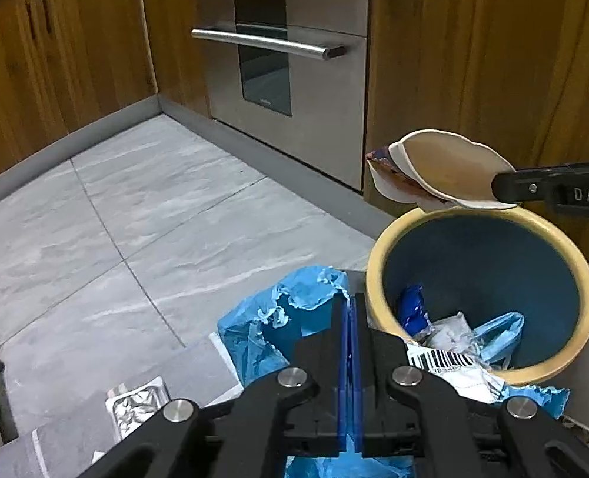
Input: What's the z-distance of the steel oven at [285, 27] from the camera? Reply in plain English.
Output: The depth is 629 millimeters.
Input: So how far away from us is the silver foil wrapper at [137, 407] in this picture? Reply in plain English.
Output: About 307 millimeters from the camera.
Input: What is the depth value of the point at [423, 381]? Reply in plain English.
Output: It's 73 millimeters away.
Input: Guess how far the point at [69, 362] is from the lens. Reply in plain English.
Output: That's 598 millimeters.
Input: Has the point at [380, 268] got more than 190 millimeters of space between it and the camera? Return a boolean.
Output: true
